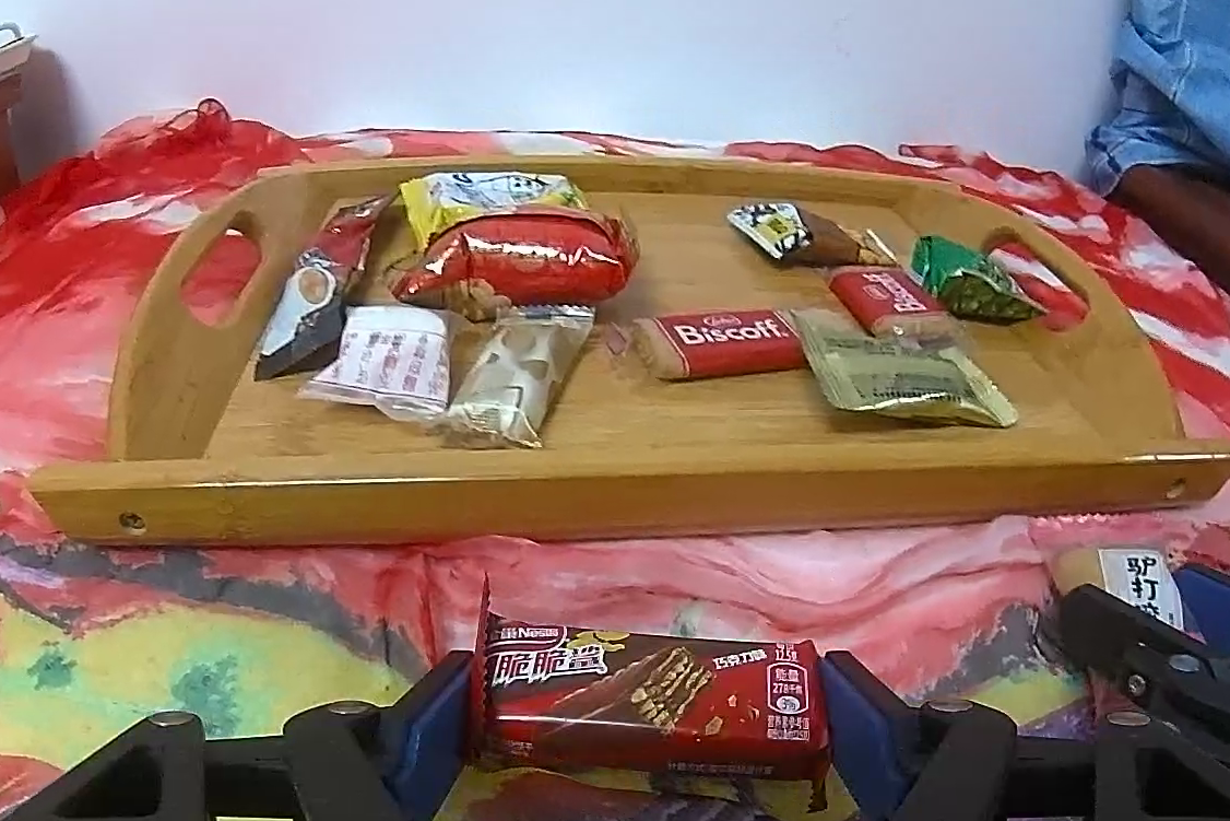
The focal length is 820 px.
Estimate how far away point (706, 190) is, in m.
0.408
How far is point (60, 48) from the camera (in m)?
0.491
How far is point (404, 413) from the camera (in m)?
0.221
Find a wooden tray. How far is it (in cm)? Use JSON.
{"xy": [717, 449], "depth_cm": 20.8}
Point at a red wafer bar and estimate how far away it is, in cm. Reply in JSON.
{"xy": [559, 696], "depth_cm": 13.1}
